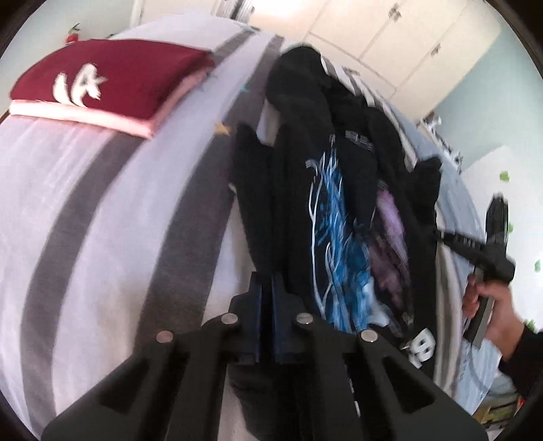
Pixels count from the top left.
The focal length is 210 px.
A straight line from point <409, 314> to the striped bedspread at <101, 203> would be 27 centimeters long.
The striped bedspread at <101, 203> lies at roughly 12 centimeters from the camera.
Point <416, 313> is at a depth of 15 centimeters.
